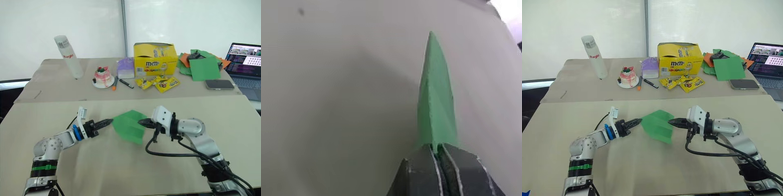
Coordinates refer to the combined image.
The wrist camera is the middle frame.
How far is point (438, 160) from me, looking through this camera, in millimeters? Roughly is fine.
Answer:
88 millimeters.
How far is point (481, 74) from where the picture was taken, in millimeters? Roughly is fine.
Answer:
342 millimeters.
Is the camera closer to point (351, 93) than to point (282, 123)? Write 1 for yes and 0 for no.
Answer:
0
